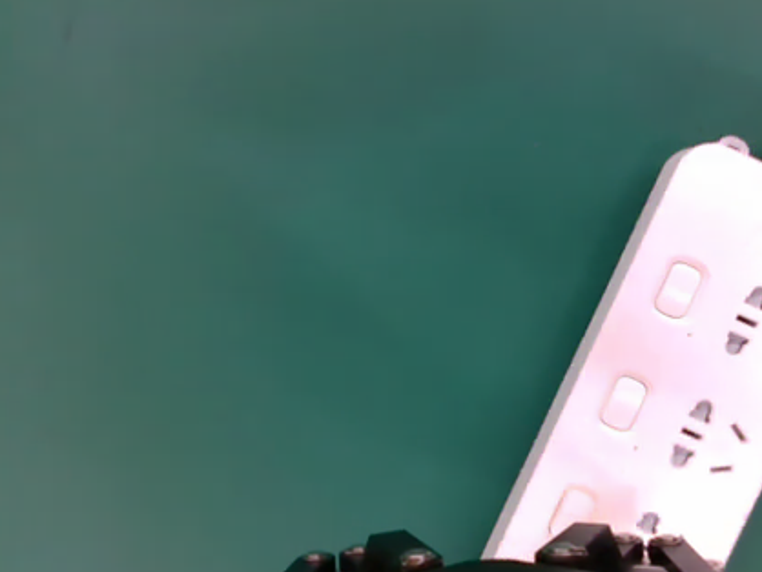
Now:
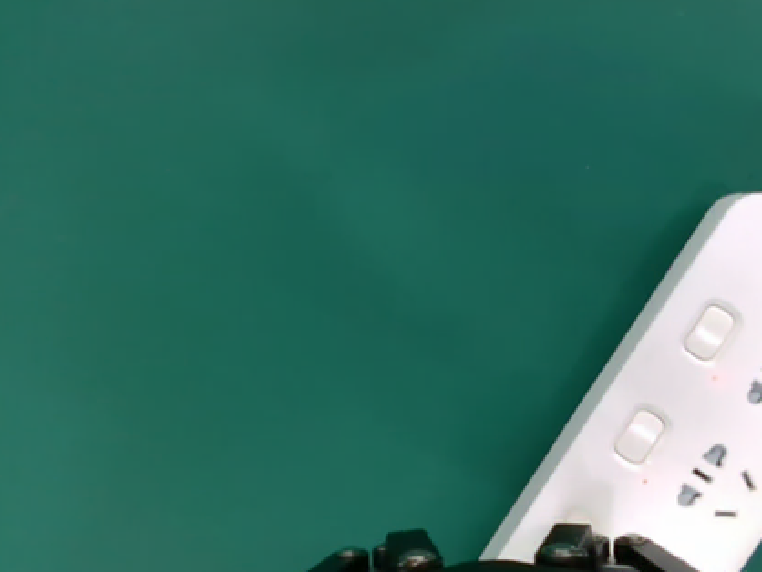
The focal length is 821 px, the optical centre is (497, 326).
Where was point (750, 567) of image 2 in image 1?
[753, 520]
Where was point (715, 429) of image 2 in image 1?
[698, 385]
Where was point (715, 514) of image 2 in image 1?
[711, 471]
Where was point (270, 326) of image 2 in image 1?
[243, 347]
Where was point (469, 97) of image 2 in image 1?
[406, 90]
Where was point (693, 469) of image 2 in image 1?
[682, 428]
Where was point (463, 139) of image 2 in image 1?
[407, 132]
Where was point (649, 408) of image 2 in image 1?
[630, 374]
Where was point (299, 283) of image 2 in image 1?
[265, 300]
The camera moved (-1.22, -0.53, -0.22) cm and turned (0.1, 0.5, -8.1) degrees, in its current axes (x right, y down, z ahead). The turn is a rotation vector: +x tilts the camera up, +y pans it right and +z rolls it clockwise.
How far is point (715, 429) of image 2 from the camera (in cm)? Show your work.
Same point in image 1: (698, 385)
Lens distortion: small
With the camera's turn undone = (698, 385) rotated by (-0.1, -0.5, 8.1) degrees = (680, 413)
Shift in x = 680 - 715 = -35 px
Pixels from centre = 680 - 497 = 183 px
Depth = (focal length × move right - pixels from centre × move ahead) / shift = (821 × (-1.22) - 183 × (-0.22)) / (-35) = (-1001.62 - (-40.26)) / (-35) = -961.36 / (-35) = 27.5 cm
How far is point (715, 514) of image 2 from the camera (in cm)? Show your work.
Same point in image 1: (711, 471)
Lens distortion: small
With the camera's turn undone = (711, 471) rotated by (-0.1, -0.5, 8.1) degrees = (681, 500)
Shift in x = 681 - 715 = -34 px
Pixels from centre = 681 - 497 = 184 px
Depth = (focal length × move right - pixels from centre × move ahead) / shift = (821 × (-1.22) - 184 × (-0.22)) / (-34) = (-1001.62 - (-40.48)) / (-34) = -961.14 / (-34) = 28.3 cm
